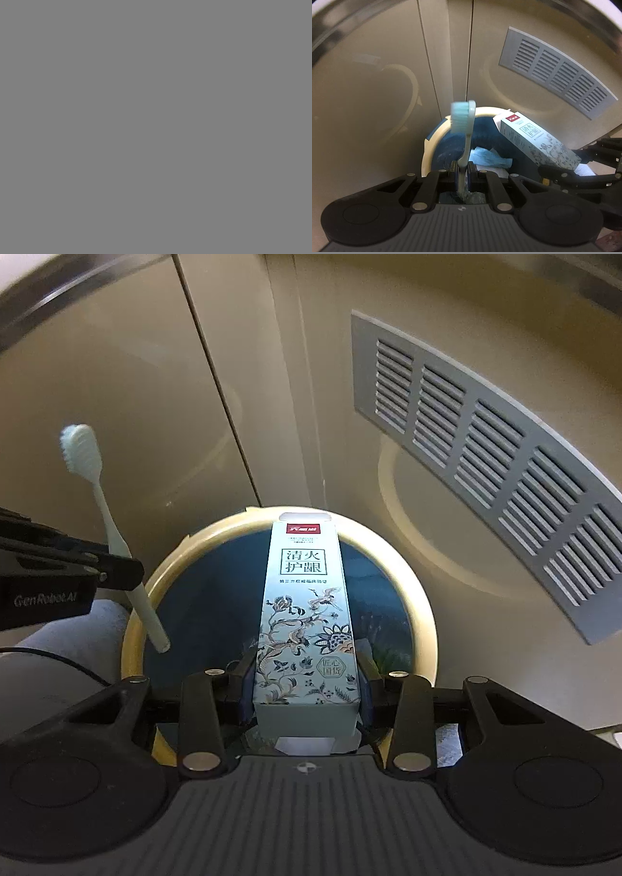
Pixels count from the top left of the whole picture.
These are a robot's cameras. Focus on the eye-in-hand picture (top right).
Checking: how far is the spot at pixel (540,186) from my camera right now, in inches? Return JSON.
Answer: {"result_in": 2.9}
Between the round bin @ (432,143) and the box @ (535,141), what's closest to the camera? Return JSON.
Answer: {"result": "box"}
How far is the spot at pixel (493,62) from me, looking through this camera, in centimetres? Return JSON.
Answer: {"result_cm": 25.3}
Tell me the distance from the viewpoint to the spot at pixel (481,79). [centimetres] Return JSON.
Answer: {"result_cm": 31.0}
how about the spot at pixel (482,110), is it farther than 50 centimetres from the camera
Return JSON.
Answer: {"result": false}
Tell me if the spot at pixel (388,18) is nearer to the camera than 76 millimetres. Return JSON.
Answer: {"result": false}
